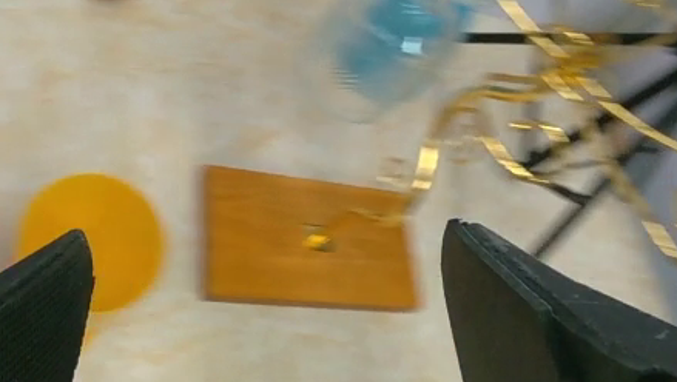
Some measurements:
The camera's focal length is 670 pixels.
* **the spot at x=170, y=33 depth:** 654 millimeters
* **the spot at x=121, y=2 camera distance:** 640 millimeters
* **depth reading for the spot at x=67, y=381:** 126 millimeters
